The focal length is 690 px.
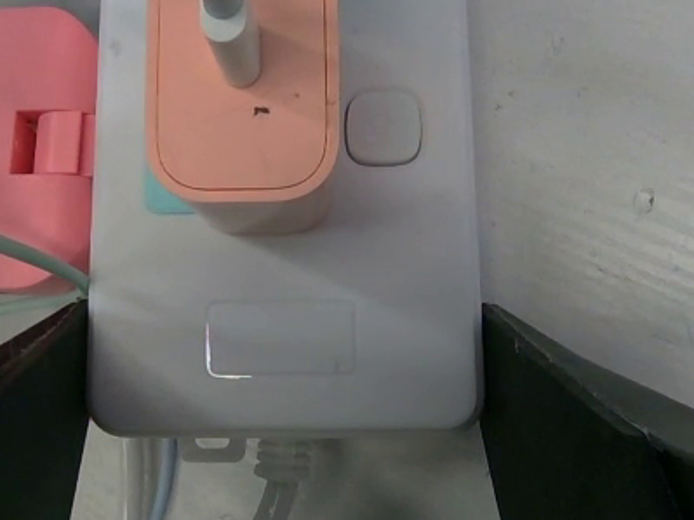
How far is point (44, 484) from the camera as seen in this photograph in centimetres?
11.1

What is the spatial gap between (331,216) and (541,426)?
2.08 inches

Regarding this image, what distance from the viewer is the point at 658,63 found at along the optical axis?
0.153 m

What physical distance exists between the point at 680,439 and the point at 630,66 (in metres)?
0.101

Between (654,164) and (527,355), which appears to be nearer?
(527,355)

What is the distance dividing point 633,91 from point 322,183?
0.090 meters

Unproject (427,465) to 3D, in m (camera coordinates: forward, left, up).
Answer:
(0.163, -0.018, -0.048)

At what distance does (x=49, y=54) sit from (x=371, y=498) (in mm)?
128

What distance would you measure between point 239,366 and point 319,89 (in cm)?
5.8

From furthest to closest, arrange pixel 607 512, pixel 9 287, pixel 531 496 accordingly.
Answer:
1. pixel 9 287
2. pixel 531 496
3. pixel 607 512

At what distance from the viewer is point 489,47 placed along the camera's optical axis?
16.7 centimetres

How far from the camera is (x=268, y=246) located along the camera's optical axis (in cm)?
13.2

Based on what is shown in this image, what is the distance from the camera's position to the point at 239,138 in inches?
3.87

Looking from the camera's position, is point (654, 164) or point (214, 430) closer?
point (214, 430)

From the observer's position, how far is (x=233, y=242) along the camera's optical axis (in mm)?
132

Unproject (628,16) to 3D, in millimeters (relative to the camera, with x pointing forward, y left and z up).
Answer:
(156, -63, 55)

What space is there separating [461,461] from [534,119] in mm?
81

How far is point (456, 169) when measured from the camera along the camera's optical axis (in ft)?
0.438

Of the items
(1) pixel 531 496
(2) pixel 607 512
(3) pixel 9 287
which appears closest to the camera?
(2) pixel 607 512

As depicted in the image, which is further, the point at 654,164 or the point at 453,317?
the point at 654,164

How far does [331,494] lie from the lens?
6.72 inches

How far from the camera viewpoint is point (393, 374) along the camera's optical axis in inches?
5.17

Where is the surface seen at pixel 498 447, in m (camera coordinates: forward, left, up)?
(0.133, -0.028, -0.035)
